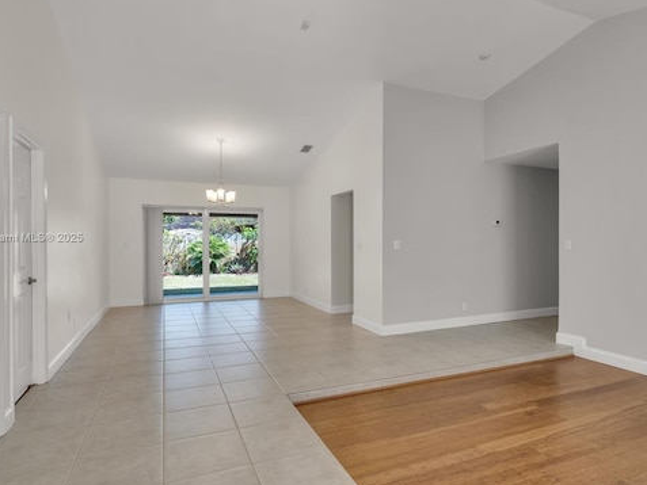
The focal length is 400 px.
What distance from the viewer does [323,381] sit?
3.46m

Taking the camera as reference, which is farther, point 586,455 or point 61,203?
point 61,203

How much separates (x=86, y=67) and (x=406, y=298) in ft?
14.9

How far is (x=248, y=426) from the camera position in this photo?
267cm

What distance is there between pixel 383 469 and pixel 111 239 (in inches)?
271

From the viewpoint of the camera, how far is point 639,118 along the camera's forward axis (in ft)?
12.3

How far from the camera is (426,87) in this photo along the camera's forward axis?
5130 mm

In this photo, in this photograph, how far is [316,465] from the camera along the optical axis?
219cm

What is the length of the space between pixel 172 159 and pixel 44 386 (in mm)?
4301

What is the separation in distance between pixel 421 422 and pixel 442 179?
3425 mm

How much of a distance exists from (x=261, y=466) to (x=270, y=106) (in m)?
4.35

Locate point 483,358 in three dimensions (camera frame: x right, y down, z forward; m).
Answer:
(1.66, 1.20, 4.04)

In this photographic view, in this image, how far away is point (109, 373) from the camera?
375cm

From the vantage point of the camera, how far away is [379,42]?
4.18 m

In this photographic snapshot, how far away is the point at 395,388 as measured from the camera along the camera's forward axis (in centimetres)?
355

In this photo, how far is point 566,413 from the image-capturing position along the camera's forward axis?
9.62ft

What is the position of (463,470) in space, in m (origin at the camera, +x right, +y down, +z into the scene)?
(0.80, 1.30, 2.23)

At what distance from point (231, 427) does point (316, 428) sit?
59cm

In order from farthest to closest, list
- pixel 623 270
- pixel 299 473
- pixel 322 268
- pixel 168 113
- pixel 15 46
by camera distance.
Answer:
1. pixel 322 268
2. pixel 168 113
3. pixel 623 270
4. pixel 15 46
5. pixel 299 473

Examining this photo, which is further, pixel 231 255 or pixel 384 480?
pixel 231 255

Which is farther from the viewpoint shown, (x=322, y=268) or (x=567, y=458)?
(x=322, y=268)

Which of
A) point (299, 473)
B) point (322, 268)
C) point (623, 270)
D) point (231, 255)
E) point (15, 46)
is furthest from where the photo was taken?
point (231, 255)

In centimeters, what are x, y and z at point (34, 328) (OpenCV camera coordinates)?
(-239, 71, 344)
